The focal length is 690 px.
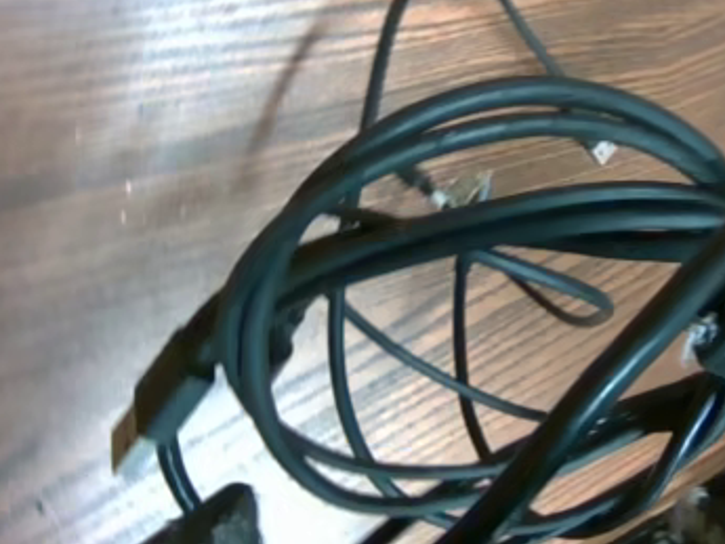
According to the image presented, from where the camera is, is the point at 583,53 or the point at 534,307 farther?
the point at 534,307

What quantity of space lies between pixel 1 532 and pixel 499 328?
8.60 inches

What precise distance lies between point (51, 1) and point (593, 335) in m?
0.276

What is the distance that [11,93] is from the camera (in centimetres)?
24.2

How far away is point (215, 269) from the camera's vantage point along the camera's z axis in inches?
10.95

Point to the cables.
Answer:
(480, 305)

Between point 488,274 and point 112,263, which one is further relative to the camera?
point 488,274

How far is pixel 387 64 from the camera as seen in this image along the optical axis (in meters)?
0.278

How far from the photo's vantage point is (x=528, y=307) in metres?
0.333

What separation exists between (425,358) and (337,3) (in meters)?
0.158

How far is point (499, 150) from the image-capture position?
0.304m

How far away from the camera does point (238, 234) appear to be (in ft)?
0.912

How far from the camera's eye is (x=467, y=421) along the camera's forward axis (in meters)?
0.339

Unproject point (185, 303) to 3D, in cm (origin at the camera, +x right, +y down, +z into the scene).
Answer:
(-6.6, 1.2, 27.8)

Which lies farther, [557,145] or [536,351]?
[536,351]

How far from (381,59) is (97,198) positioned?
0.117m

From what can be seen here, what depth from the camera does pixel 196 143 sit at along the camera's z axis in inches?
10.36

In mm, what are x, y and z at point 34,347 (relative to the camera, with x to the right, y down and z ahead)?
(-114, 27, 265)
